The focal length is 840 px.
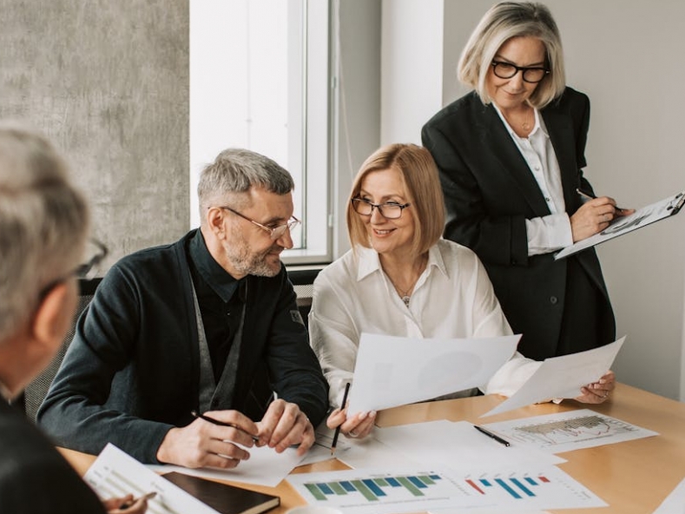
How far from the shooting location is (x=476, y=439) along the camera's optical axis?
1.69m

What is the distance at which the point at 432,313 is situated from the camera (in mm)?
2301

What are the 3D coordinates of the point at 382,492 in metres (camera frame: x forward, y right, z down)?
(1.41, 0.07, 0.40)

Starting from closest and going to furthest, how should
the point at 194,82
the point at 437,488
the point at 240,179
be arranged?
the point at 437,488, the point at 240,179, the point at 194,82

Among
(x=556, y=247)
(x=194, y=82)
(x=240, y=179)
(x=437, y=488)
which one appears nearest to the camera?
(x=437, y=488)

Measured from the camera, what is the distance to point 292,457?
157 centimetres

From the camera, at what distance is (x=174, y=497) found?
1.29 metres

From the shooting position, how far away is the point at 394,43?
10.9ft

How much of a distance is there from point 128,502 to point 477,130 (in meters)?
1.75

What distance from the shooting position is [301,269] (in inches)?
128

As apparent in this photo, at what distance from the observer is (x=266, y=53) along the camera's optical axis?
11.0ft

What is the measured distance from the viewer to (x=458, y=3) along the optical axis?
309cm

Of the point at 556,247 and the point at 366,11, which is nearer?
the point at 556,247

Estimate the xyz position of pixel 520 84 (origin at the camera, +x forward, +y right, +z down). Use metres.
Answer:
(2.50, 0.52, -0.51)

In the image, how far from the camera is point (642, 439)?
1745 mm

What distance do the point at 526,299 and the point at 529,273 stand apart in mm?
79

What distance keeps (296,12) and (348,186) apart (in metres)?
0.73

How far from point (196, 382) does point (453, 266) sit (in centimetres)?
83

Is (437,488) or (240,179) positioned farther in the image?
(240,179)

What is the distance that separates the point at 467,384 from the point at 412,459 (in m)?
0.24

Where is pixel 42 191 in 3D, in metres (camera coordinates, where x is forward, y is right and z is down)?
(0.73, -0.26, -0.06)

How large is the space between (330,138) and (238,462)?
2106mm

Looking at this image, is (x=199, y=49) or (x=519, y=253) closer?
(x=519, y=253)
